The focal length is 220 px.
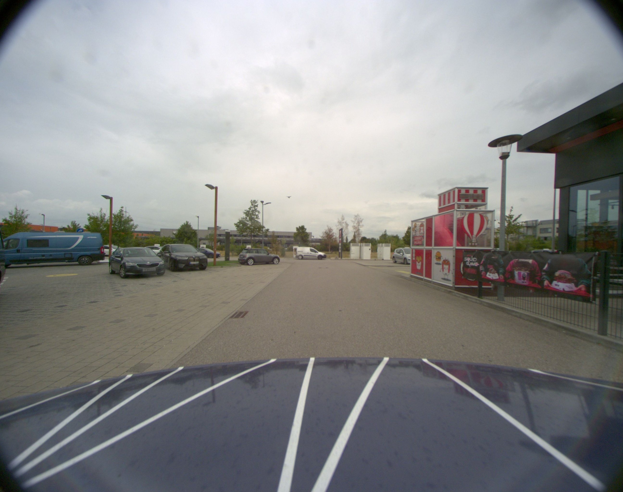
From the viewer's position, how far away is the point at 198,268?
13.4m

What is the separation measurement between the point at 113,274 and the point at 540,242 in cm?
10115

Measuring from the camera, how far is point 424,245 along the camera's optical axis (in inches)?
335

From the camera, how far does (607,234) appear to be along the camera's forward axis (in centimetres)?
2141

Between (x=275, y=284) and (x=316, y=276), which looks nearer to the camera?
(x=275, y=284)

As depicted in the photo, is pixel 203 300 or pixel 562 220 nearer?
pixel 203 300

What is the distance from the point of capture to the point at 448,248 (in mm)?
7742

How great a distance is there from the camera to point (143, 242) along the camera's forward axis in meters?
35.4

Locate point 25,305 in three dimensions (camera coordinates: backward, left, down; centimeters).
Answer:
(-609, 800, 160)

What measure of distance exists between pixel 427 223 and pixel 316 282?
521 cm

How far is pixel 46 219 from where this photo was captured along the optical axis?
1298 inches

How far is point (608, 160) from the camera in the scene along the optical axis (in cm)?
828

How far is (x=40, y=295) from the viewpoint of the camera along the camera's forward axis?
24.2 ft

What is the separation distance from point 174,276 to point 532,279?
14041 mm

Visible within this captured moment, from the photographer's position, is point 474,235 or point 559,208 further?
point 559,208

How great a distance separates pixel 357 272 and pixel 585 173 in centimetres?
1061

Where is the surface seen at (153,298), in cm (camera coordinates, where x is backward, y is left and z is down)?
(-707, 514, 162)

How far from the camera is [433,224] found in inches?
311

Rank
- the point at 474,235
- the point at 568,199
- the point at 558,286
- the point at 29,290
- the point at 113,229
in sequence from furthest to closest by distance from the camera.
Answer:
1. the point at 113,229
2. the point at 568,199
3. the point at 29,290
4. the point at 474,235
5. the point at 558,286

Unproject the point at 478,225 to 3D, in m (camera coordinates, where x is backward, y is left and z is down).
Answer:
(-6.77, -5.13, -0.70)

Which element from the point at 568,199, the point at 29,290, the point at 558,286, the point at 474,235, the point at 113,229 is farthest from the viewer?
the point at 113,229

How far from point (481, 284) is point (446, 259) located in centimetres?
168

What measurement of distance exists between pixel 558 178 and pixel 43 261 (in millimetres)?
30457
